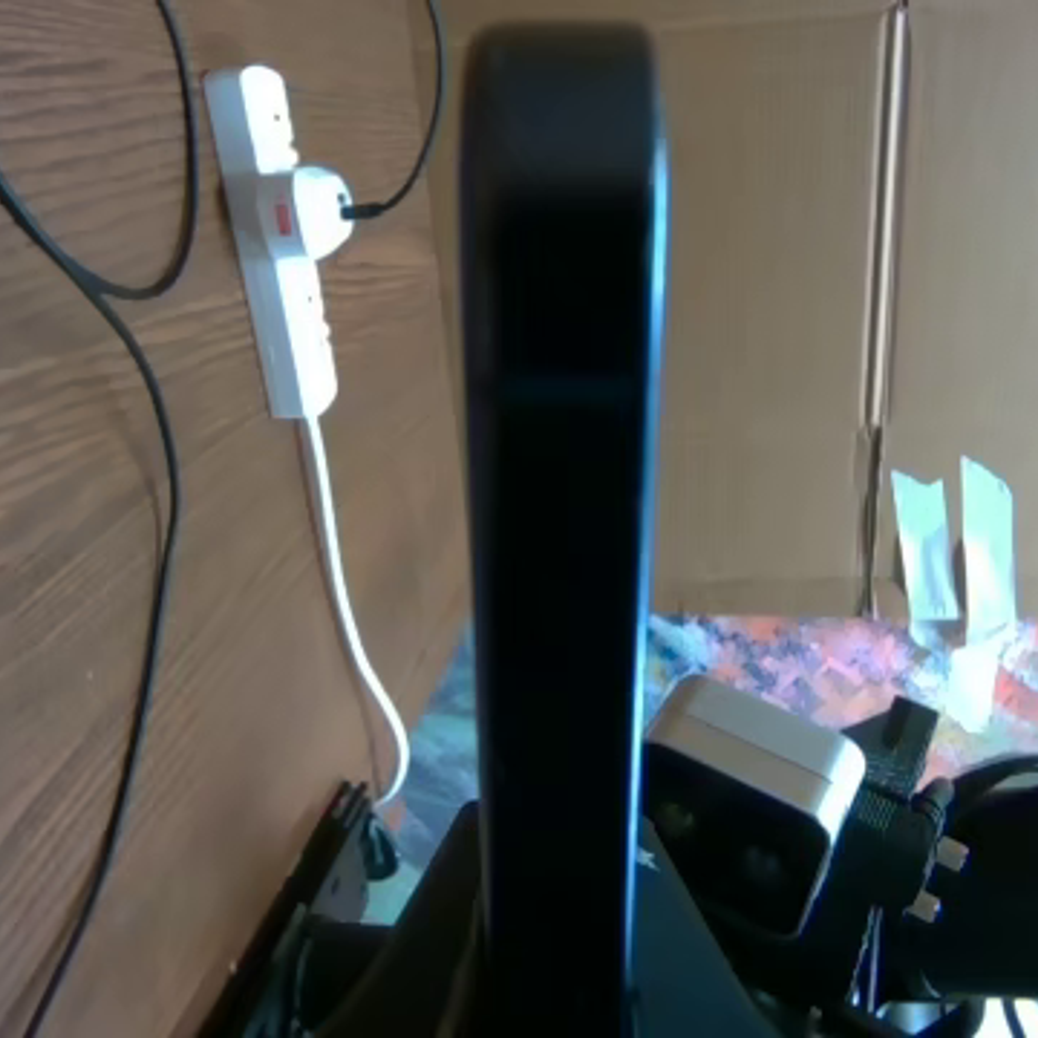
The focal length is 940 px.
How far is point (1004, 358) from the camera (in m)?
0.905
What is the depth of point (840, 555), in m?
1.007
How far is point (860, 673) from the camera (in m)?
1.063
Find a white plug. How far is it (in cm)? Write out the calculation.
Pixel: (289, 197)
Endpoints: (261, 68), (330, 404)
Size in the image = √((330 − 261)² + (404 − 68)²) = 343 px
True size ≈ 20.3 cm
Depth = focal length × true size ÷ size in the image = 940 × 20.3 ÷ 343 = 55.6 cm
